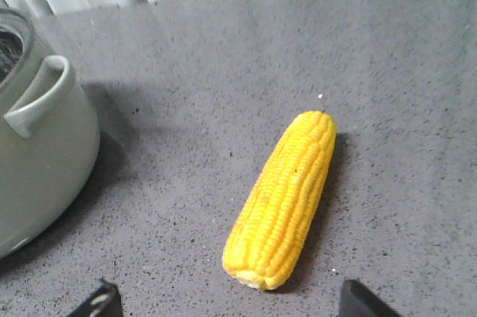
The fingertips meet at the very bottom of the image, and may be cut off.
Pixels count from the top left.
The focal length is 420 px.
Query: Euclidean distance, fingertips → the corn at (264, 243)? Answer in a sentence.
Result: The fingertips are 16.1cm from the corn at (264, 243).
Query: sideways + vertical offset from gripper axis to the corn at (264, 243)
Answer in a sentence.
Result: You'd move 2.5cm to the right and 5.5cm down.
